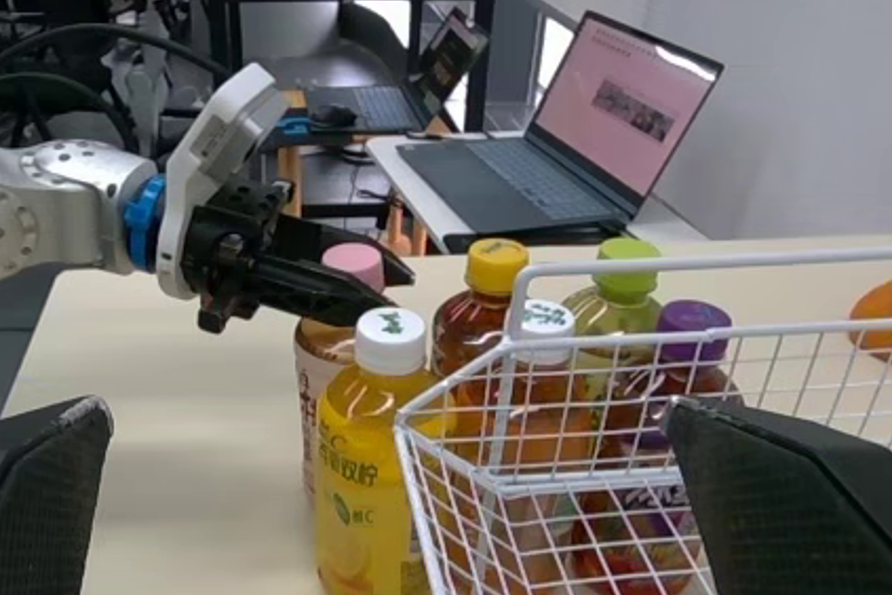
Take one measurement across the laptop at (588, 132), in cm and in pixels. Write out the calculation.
Physical size ≈ 35.7 cm
Edges: (466, 220), (696, 55)
Size in pixels = √((696 - 466)² + (220 - 55)²) = 283 px
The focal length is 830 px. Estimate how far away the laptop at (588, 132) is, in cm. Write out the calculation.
Depth = focal length · physical size / size in pixels = 830 · 35.7 / 283 = 104.7 cm
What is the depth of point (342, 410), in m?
0.351
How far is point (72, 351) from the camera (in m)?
0.603
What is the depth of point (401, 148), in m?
1.256
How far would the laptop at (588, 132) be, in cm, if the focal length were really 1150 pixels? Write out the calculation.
Depth = focal length · physical size / size in pixels = 1150 · 35.7 / 283 = 145.1 cm
